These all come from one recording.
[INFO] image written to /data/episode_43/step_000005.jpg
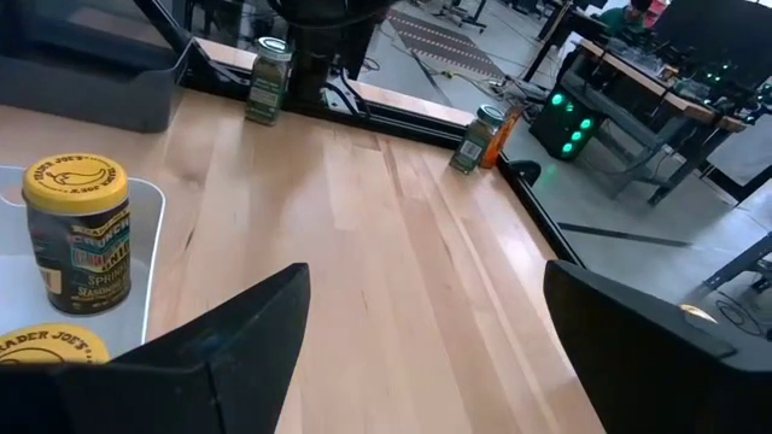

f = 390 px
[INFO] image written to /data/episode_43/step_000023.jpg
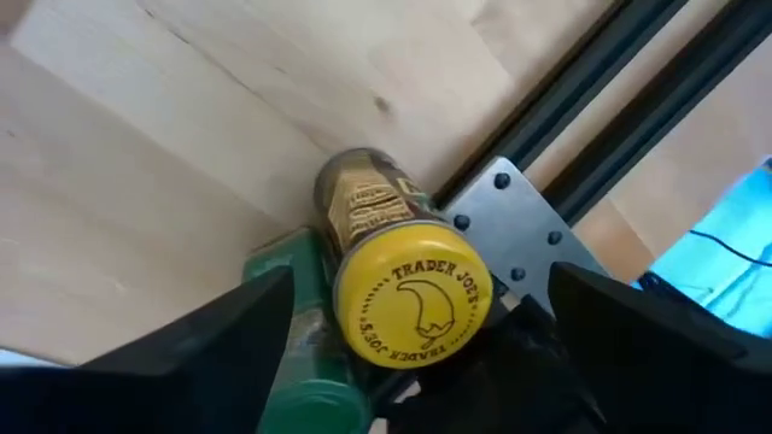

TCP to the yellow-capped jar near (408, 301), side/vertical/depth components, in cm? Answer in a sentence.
Using the gripper's own axes, the move from the fingertips to the yellow-capped jar near (408, 301) is 0.3 cm left, 1.2 cm down and 0.9 cm forward.

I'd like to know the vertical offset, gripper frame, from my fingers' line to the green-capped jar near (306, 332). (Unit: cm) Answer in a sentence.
In the gripper's frame, the green-capped jar near (306, 332)'s up/down displacement from the approach line is 3.5 cm down.

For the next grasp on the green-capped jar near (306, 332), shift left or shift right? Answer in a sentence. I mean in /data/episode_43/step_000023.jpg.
The lateral correction needed for the green-capped jar near (306, 332) is to the left.

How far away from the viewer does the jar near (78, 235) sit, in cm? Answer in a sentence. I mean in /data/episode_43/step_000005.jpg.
Relative to the camera, the jar near (78, 235) sits at a depth of 23.5 cm.

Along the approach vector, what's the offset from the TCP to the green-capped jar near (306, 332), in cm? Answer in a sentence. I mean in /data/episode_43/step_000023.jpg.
The green-capped jar near (306, 332) lies ahead of the gripper tips, along the gripper axis, by 2.4 cm.

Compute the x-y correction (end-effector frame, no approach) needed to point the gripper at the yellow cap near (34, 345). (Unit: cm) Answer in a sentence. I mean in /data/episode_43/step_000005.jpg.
The planar move that aligns the end effector with the yellow cap near (34, 345) is 15.2 cm left and 4.9 cm down.

